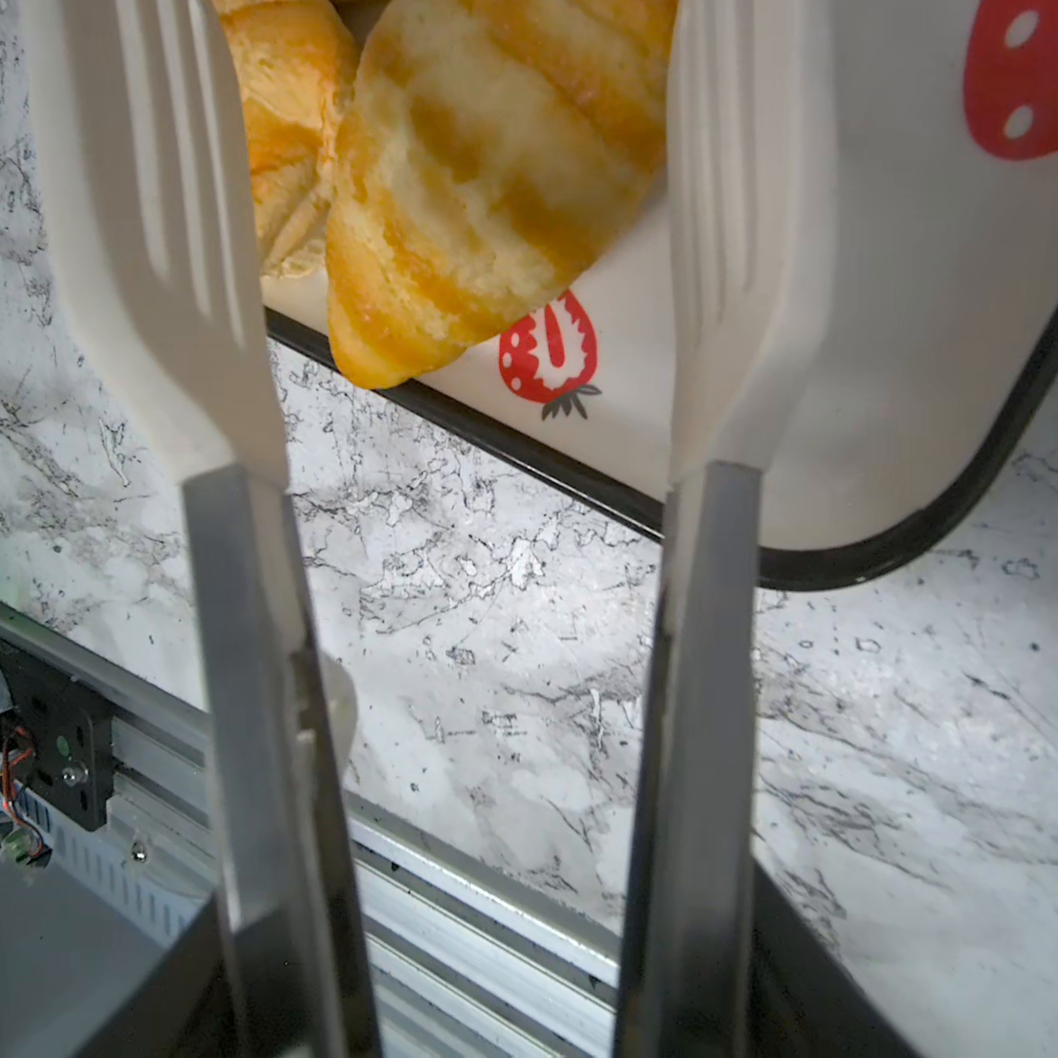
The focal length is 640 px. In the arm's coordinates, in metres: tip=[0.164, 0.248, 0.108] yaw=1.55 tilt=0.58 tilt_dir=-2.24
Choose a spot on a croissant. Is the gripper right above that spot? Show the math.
Croissant: at (488, 164)
Going straight down, the gripper lands at: (689, 621)
Offset right in the picture ≈ -0.031 m
Offset up in the picture ≈ 0.103 m
Picture right, in the arm's axes = (cos(yaw), sin(yaw)) = (cos(1.55), sin(1.55)) = (0.021, 1.000)
Picture up, in the arm's axes = (-sin(yaw), cos(yaw)) = (-1.000, 0.021)
Move = offset right * picture right + offset up * picture up = -0.031 * (0.021, 1.000) + 0.103 * (-1.000, 0.021) = (-0.104, -0.029) m
Goal = tip + move = (0.164, 0.248) + (-0.104, -0.029) = (0.060, 0.219) m
Distance to move = sqrt((-0.104)^2 + (-0.029)^2) = 0.108 m
Lined up (within 0.02 m)? 0.108 >= 0.02, so no
